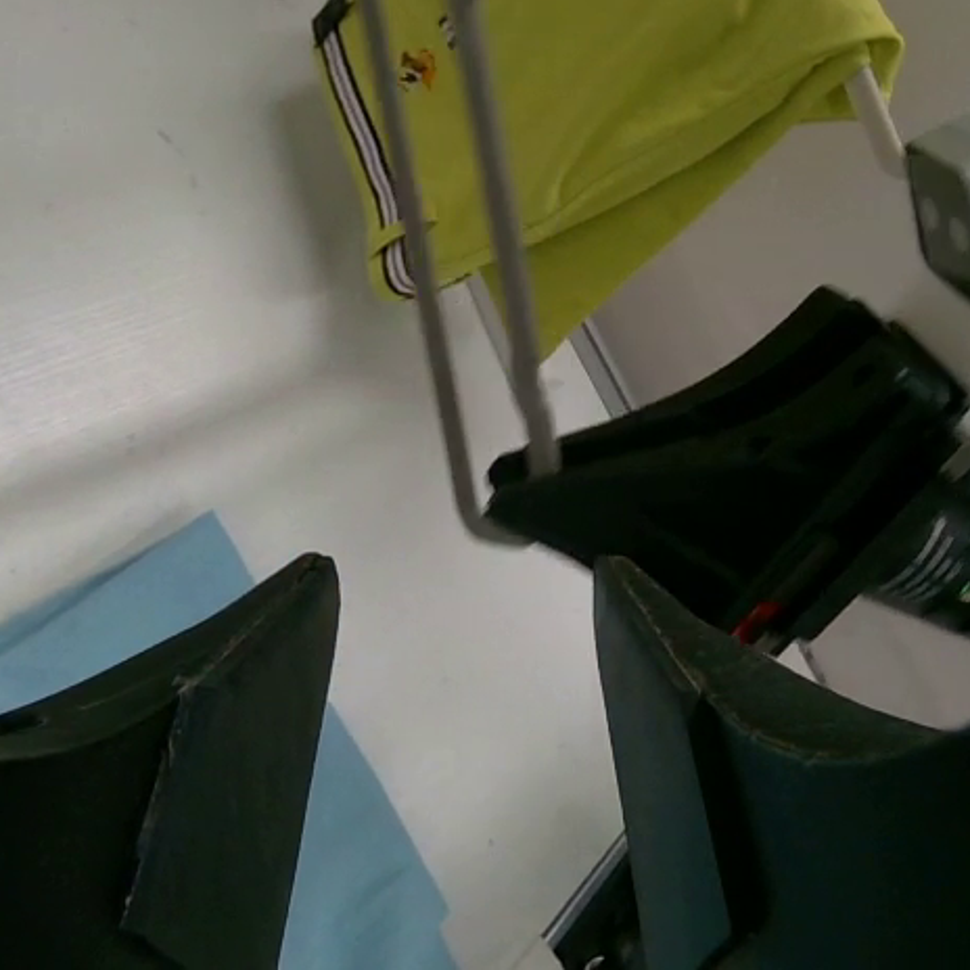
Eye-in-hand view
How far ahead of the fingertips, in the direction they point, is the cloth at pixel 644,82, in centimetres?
About 31.7 cm.

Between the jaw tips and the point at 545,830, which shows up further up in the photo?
In the photo, the jaw tips appear further up.

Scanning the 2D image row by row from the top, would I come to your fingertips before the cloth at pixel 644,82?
No.

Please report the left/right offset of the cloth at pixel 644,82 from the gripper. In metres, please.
About 0.080 m to the right.

